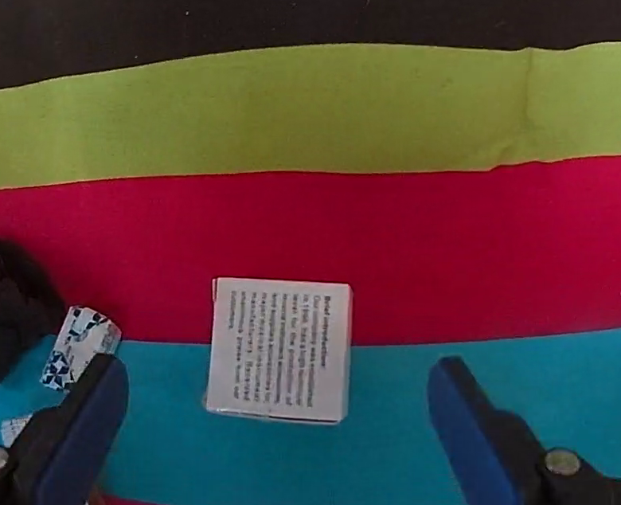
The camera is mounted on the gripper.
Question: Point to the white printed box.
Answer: (280, 350)

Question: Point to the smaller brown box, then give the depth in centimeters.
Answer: not in view

